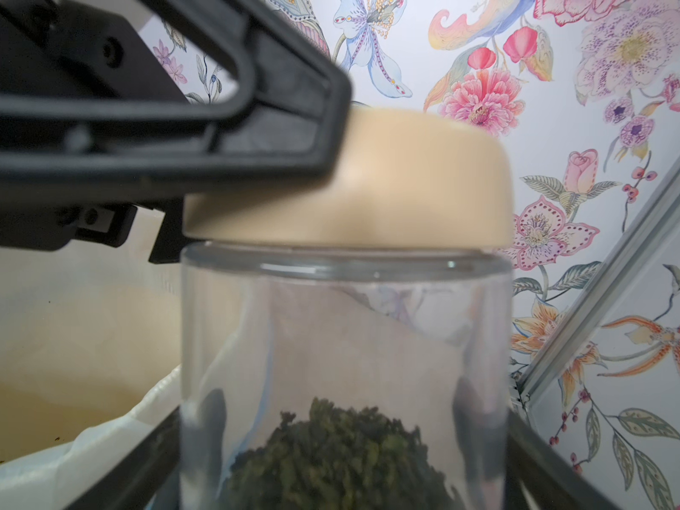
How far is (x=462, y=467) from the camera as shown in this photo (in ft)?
0.218

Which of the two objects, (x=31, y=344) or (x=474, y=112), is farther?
(x=474, y=112)

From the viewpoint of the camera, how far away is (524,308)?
0.611 metres

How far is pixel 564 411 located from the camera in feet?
1.876

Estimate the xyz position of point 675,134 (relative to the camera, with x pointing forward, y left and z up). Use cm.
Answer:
(43.4, -51.8, 17.2)

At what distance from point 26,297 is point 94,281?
0.055 meters

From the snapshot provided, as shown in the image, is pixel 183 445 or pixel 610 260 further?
pixel 610 260

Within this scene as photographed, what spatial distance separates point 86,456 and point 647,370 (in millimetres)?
664

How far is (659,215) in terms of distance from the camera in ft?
1.522

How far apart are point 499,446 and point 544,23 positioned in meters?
0.585

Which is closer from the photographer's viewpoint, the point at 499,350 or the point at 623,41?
the point at 499,350

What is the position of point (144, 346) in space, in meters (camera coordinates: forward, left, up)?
(0.379, 0.258, -0.111)

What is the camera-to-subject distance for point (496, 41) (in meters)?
0.450

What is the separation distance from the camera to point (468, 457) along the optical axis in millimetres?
67

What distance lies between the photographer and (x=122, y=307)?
355 millimetres

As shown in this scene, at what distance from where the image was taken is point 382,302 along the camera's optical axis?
0.185 feet

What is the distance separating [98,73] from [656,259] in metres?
0.712
